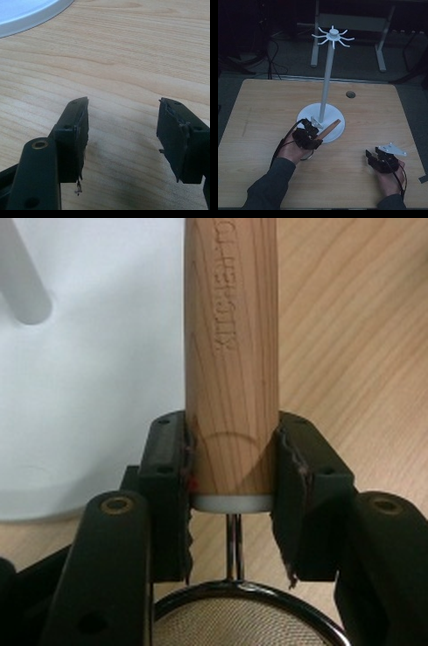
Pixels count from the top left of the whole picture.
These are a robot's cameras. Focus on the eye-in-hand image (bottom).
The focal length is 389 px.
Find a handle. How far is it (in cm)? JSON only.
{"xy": [231, 352], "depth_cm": 9.4}
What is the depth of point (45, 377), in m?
0.185
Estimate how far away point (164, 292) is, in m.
0.199
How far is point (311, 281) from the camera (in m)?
0.215
